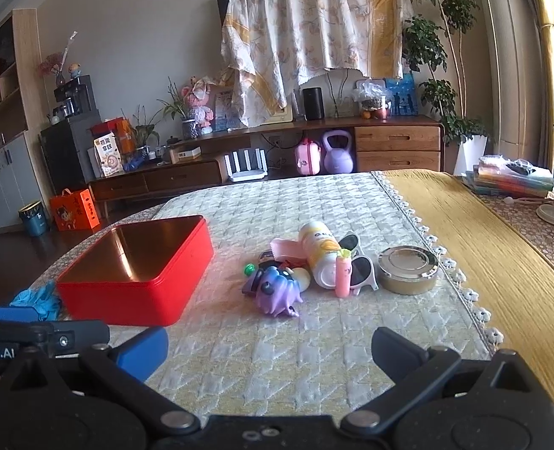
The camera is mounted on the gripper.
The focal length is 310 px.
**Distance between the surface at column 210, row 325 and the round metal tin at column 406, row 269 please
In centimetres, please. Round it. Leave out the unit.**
23

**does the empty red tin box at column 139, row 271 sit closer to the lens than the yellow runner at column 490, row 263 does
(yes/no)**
No

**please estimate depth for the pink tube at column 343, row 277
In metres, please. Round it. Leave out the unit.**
0.33

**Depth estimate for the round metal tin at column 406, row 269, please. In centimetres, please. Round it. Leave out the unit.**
34

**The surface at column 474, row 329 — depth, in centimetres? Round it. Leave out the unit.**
26

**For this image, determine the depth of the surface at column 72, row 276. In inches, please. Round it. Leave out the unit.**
15

